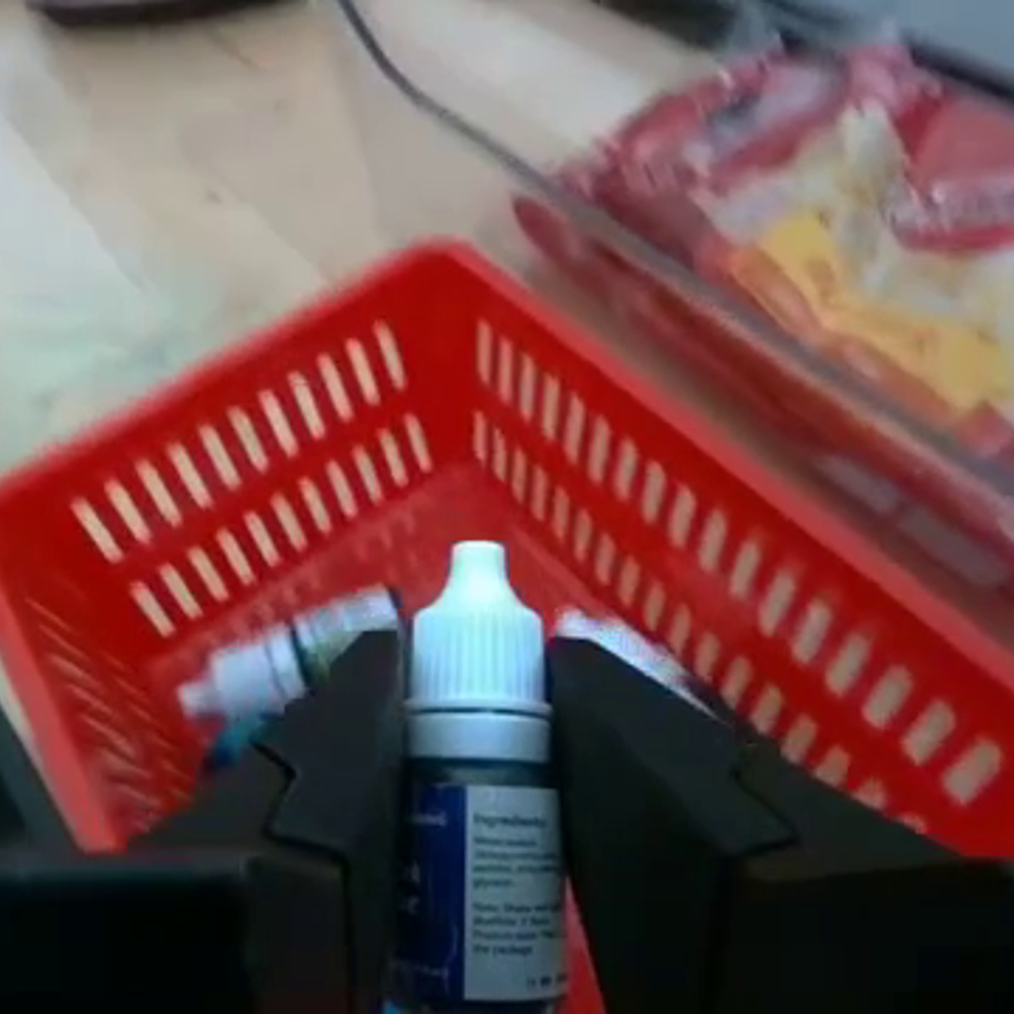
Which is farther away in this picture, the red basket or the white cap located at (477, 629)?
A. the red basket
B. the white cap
A. the red basket
